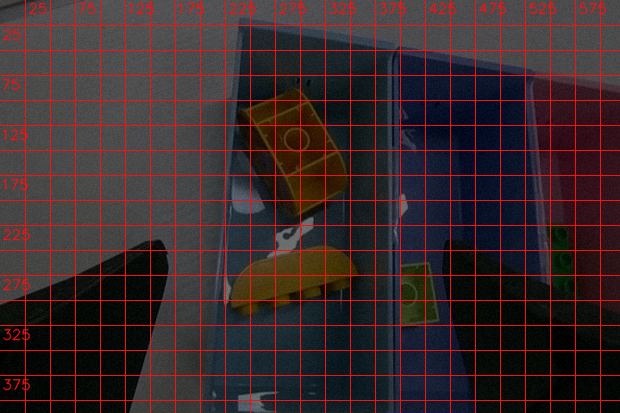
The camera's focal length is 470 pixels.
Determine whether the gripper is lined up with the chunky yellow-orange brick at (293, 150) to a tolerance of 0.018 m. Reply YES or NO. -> NO.
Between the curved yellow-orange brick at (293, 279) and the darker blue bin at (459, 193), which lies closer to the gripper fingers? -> curved yellow-orange brick
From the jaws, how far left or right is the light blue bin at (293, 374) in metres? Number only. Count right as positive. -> -0.007
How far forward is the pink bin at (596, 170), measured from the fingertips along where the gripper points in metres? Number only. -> 0.109
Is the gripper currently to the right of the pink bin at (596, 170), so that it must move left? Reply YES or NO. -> NO.
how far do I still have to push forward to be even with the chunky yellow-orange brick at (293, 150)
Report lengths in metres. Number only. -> 0.082
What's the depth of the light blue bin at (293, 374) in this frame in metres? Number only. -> 0.243
